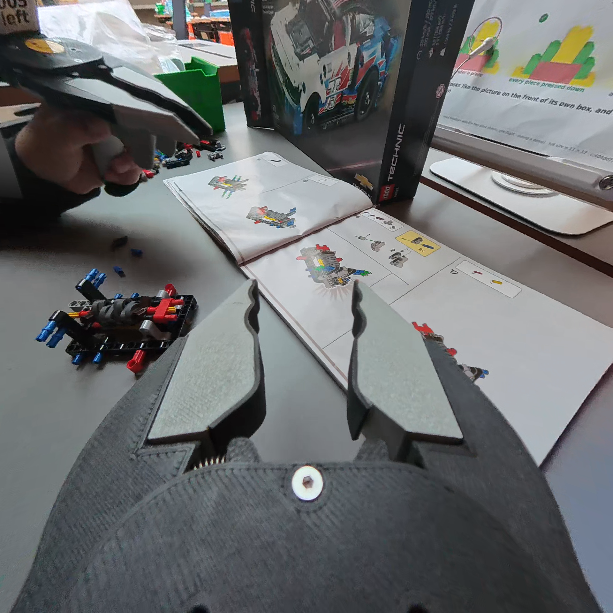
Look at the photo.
- Which is closest to the camera between point (x=584, y=206) and point (x=243, y=268)?
A) point (x=243, y=268) B) point (x=584, y=206)
- A
- Tell me the distance from the camera to point (x=377, y=361).
A) 46 mm B) 83 mm C) 25 mm D) 14 mm
- B
- what is distance of point (x=598, y=341) to the camera
A) 393 mm B) 794 mm C) 96 mm D) 194 mm
- D
- Based on this photo, what's the distance between point (x=243, y=268) and point (x=317, y=119)?
A) 67 mm B) 141 mm C) 296 mm D) 32 mm
- C
- When you look at this photo, can you tell me which of the two, point (x=317, y=119) or point (x=572, y=186), is positioned farther away from the camera that took it?
A) point (x=317, y=119) B) point (x=572, y=186)
- A
- Point (x=455, y=133) — depth?
A) 452 mm B) 288 mm
- B
- Estimate the true distance between point (x=584, y=206) and point (x=572, y=186).
A) 136 mm B) 91 mm C) 202 mm D) 299 mm
- A
